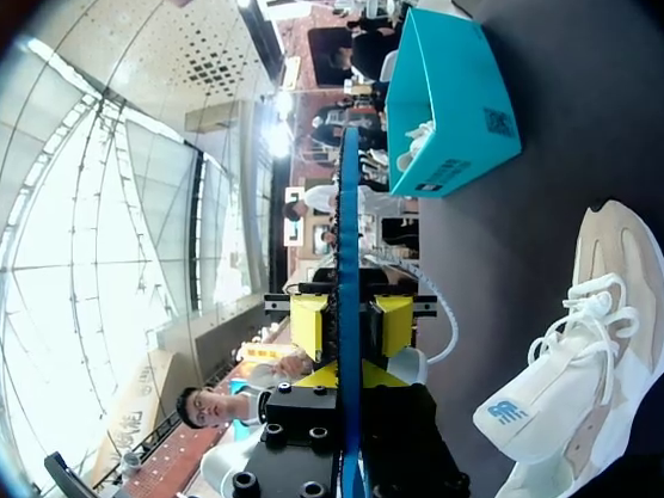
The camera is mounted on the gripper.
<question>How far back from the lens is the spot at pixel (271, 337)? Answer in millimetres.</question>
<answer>Approximately 5883mm.</answer>
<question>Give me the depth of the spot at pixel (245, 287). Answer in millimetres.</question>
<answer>Approximately 6441mm.</answer>
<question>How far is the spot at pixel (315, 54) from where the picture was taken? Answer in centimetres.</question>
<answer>Approximately 440.6cm.</answer>
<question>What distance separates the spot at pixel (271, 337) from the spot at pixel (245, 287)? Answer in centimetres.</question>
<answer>Approximately 153.6cm.</answer>
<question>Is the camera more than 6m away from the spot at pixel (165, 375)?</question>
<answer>No.</answer>
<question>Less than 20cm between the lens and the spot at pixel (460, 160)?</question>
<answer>No.</answer>
